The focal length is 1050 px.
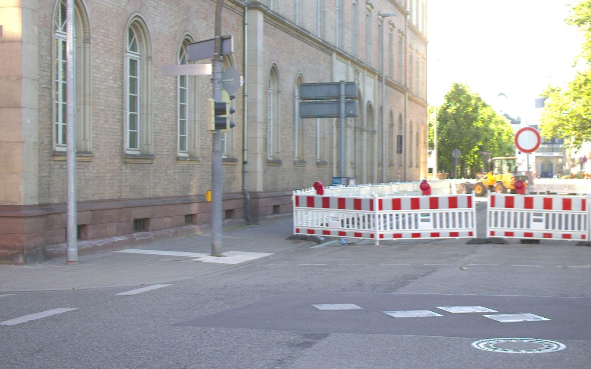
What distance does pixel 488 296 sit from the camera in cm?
1258

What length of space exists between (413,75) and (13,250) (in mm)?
42210

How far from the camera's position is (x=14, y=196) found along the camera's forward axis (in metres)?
16.5

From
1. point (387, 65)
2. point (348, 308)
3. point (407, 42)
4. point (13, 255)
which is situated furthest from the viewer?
point (407, 42)

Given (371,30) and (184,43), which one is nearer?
(184,43)

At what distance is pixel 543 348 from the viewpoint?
884 centimetres

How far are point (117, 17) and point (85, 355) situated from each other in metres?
12.3

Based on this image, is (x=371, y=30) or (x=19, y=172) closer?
(x=19, y=172)

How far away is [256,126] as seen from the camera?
28.5 m

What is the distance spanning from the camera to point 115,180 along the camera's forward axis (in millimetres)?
19885

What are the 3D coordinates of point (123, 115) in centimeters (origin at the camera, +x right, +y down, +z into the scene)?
(-325, -125, 2021)

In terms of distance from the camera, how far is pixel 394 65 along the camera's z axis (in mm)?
50645

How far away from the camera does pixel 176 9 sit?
901 inches

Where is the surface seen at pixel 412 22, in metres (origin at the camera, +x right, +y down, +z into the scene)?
(6.41, -8.47, 56.62)

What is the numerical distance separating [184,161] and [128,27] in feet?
13.2

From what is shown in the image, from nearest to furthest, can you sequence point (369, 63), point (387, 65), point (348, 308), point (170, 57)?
point (348, 308), point (170, 57), point (369, 63), point (387, 65)

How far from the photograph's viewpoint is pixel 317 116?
32262mm

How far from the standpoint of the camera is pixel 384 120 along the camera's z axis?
47399 millimetres

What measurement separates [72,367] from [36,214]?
8.81 m

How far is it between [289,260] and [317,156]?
15.9 meters

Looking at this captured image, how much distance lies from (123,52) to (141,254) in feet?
12.8

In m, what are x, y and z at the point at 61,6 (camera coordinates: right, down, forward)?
(-3.88, -2.90, 17.65)

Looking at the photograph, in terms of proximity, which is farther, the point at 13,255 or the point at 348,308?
the point at 13,255
